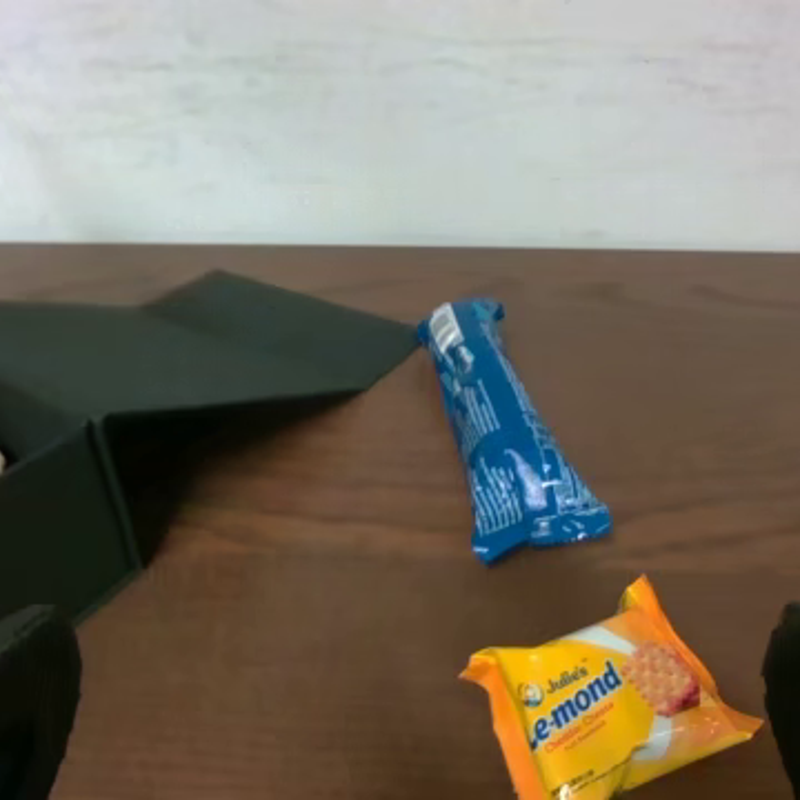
The gripper should back off from the packet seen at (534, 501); which way should it move sideways?
left
keeping the gripper still, which horizontal direction in the frame should the yellow snack pack go to line up with it?
left
To be placed on the packet, does the yellow snack pack have to go down or up in the frame?
up
